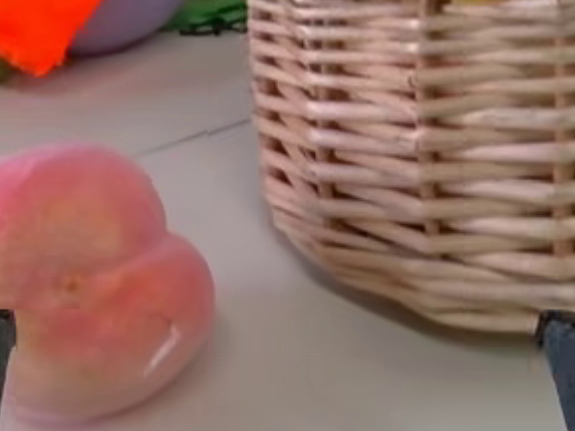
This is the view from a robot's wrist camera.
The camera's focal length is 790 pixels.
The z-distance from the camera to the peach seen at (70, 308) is 18.7 centimeters.
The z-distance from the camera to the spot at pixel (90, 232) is 18.8 centimeters.
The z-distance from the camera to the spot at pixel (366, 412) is 20.0 centimeters.
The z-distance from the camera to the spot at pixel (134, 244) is 19.4 centimeters.
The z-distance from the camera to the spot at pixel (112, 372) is 19.5 centimeters.
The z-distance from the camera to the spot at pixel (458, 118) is 19.3 centimeters.
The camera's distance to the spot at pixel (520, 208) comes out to 19.8 centimeters.
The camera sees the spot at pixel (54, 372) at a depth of 19.0 centimeters.
